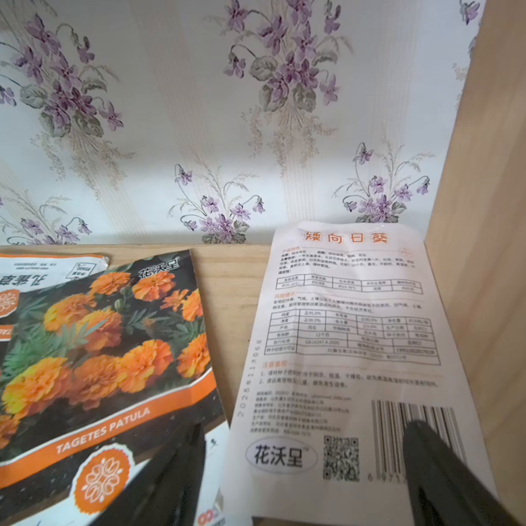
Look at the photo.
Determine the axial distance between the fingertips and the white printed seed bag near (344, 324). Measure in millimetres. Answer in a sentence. The axial distance from the jaws to the white printed seed bag near (344, 324) is 79 millimetres.
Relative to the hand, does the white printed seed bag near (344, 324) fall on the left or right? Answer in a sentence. To center on the white printed seed bag near (344, 324), the arm must translate right.
